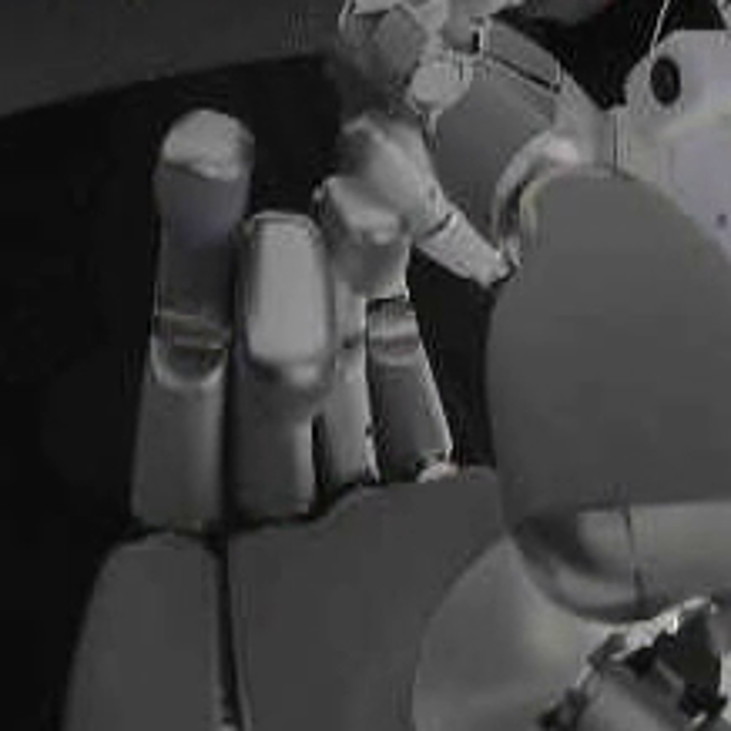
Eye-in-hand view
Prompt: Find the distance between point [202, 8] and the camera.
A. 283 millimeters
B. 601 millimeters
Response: A

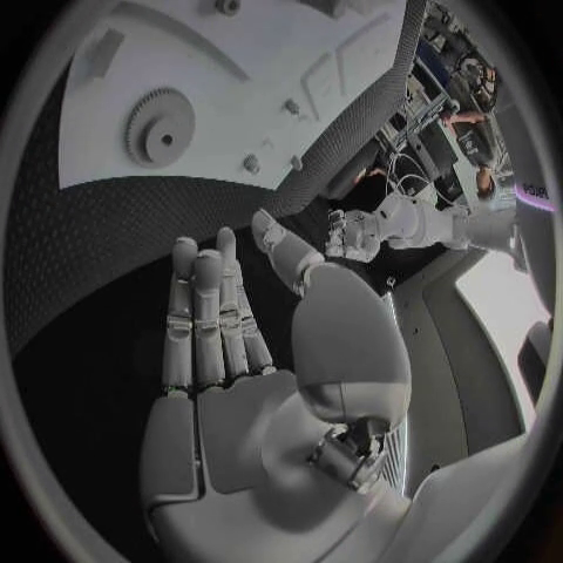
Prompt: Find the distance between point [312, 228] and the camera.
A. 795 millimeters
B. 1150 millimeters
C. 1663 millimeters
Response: C

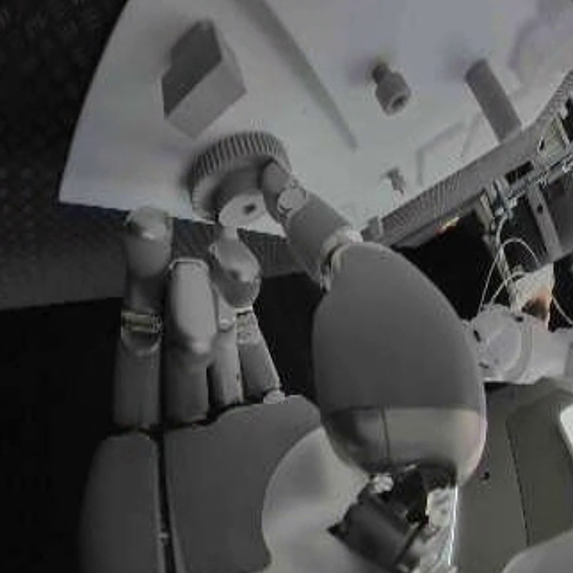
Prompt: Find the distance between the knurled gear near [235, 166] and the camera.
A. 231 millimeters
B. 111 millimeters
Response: B

